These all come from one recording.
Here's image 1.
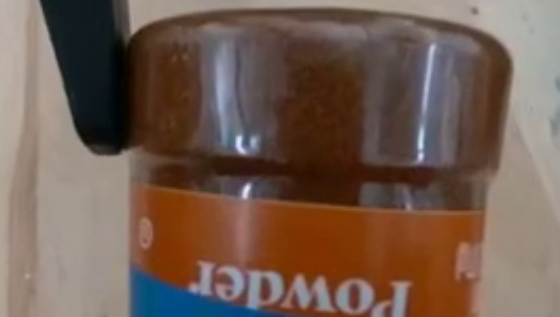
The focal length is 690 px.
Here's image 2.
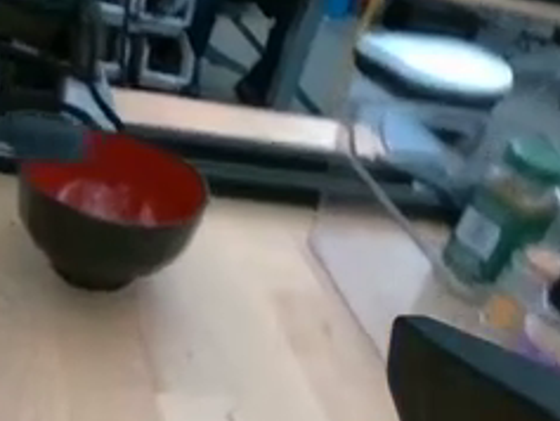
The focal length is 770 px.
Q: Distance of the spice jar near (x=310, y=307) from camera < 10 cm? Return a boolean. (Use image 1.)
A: true
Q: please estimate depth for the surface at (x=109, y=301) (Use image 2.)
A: 44.4 cm
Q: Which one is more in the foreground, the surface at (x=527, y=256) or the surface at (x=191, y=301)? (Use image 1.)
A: the surface at (x=191, y=301)
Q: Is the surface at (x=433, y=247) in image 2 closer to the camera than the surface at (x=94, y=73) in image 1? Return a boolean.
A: false
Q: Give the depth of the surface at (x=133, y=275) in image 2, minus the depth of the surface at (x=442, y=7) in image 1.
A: 11.8 cm
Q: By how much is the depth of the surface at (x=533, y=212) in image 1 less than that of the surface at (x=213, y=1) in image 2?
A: 211.3 cm
